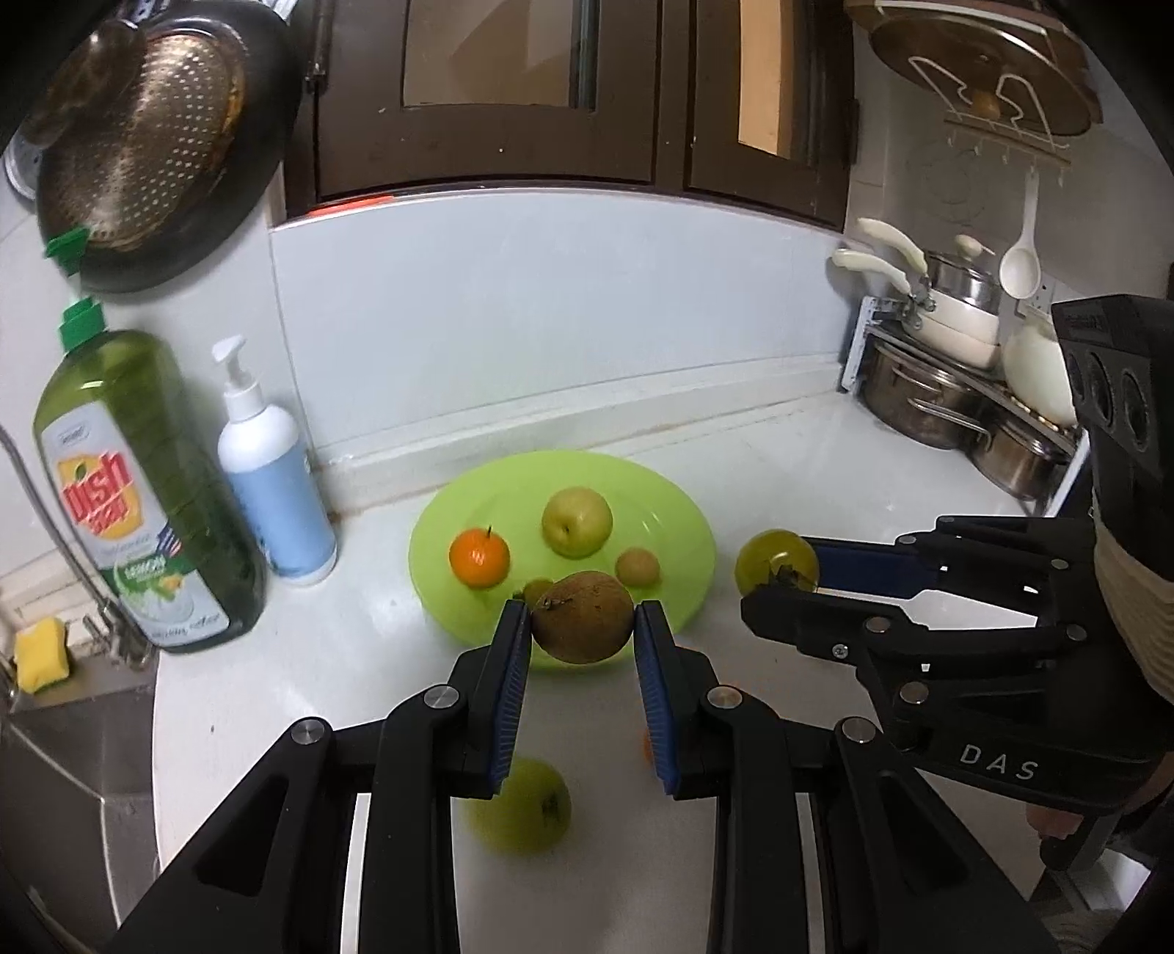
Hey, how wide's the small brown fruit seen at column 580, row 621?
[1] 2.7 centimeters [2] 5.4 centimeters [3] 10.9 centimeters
1
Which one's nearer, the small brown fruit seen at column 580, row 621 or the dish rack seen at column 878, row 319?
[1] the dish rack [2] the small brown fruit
2
